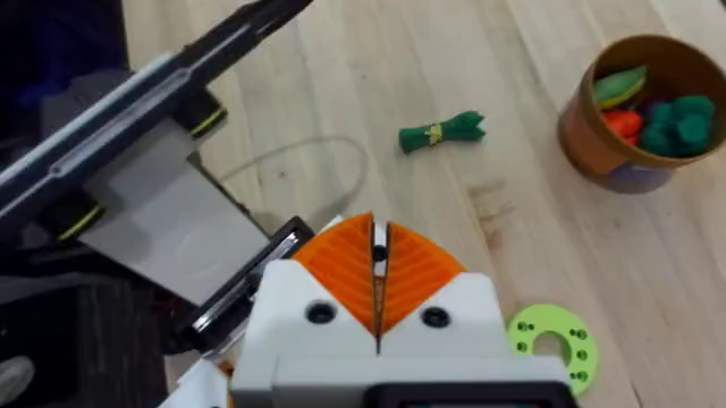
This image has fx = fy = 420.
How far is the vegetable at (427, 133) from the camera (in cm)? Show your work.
Physical size: about 9.4 cm
Edges: (398, 139), (479, 124)
Apparent size = sqrt((479 - 398)^2 + (139 - 124)^2) = 82 px
Distance = focal length * physical size / apparent size = 420 * 9.4 / 82 = 48.1 cm
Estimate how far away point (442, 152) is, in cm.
48.9
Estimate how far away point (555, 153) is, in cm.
48.7
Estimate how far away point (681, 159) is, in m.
0.37
